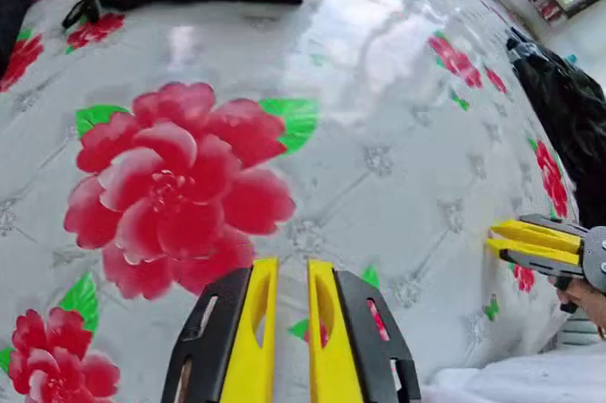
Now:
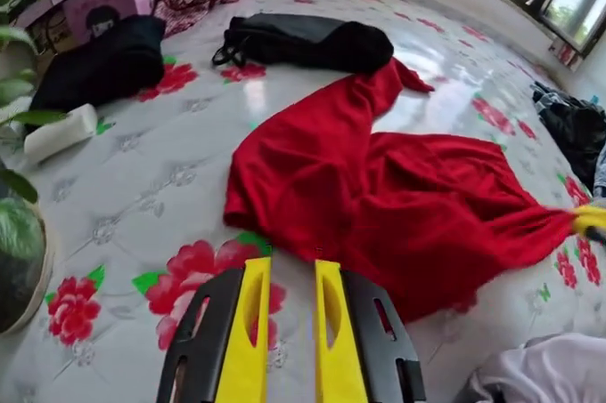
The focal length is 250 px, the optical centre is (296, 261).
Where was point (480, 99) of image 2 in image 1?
[441, 38]
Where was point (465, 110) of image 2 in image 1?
[419, 51]
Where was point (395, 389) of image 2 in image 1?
on the gripper
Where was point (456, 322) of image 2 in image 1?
hidden
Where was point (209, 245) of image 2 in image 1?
[40, 316]
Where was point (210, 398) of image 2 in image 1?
on the gripper
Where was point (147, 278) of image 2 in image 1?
[4, 356]
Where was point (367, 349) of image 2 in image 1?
on the gripper
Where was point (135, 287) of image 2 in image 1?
out of view
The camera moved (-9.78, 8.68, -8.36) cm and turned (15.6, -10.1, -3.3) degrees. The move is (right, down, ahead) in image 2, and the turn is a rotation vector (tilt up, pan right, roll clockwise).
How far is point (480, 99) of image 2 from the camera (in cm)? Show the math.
Same point in image 1: (441, 38)
Lens distortion: too large to triangulate
Estimated depth ≈ 43.6 cm
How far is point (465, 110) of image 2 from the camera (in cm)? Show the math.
Same point in image 1: (419, 51)
Lens distortion: too large to triangulate
Estimated depth ≈ 39.4 cm
